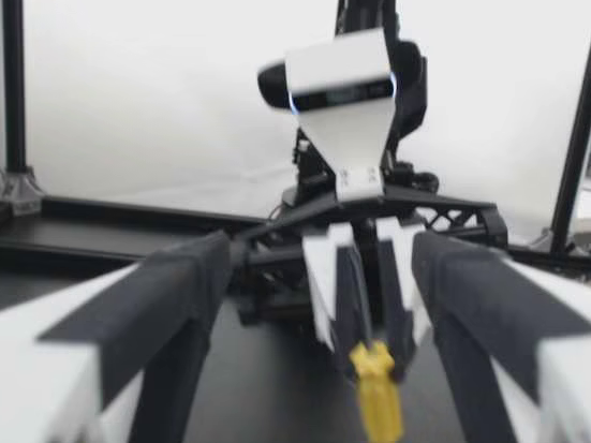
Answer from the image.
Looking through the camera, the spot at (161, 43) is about 0.959 m away.
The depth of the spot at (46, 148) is 0.961 m.
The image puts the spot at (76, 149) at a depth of 0.975 m.
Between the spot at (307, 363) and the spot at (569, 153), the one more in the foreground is the spot at (307, 363).
